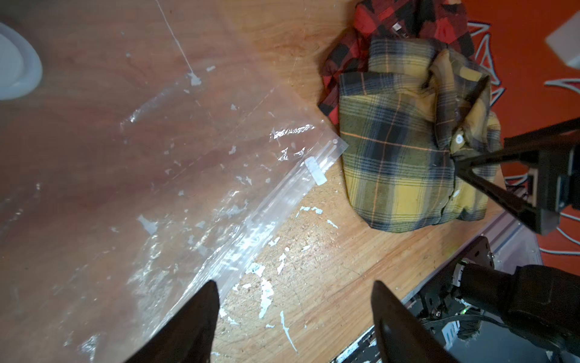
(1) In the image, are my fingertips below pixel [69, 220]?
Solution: yes
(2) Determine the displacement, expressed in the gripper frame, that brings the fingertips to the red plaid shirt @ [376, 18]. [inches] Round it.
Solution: right: 4in, then up: 6in, then forward: 10in
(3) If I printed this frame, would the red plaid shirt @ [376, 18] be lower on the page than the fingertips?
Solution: no
